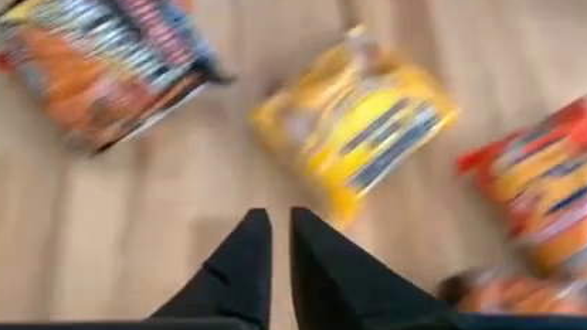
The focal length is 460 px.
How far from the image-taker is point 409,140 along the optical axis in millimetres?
353

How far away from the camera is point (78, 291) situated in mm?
298

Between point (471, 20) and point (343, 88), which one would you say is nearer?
point (343, 88)

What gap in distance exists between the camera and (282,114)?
33.7cm

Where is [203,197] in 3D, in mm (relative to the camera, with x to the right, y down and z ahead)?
(-67, 24, 337)

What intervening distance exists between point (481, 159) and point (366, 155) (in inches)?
3.68

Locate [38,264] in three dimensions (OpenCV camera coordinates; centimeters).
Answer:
(-17.4, 6.8, 29.8)

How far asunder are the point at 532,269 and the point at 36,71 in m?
0.382

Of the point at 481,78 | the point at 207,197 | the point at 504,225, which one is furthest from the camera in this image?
the point at 481,78

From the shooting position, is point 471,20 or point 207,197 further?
point 471,20

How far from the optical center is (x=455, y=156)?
390 mm

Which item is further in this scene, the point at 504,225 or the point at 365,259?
the point at 504,225

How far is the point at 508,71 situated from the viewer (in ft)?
1.413

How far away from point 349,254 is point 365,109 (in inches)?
11.07

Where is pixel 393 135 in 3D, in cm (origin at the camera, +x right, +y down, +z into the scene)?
(7.3, -2.2, 35.1)

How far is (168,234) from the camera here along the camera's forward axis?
32.3cm

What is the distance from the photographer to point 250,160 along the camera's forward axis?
35.5 cm

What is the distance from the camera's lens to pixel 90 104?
0.302 meters

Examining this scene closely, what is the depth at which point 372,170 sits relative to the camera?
33.7 cm

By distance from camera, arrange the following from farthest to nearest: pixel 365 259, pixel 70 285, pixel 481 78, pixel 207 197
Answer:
pixel 481 78 → pixel 207 197 → pixel 70 285 → pixel 365 259

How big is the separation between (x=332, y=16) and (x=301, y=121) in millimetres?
135

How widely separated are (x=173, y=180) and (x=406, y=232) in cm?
17.8

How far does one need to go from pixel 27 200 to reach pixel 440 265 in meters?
0.303
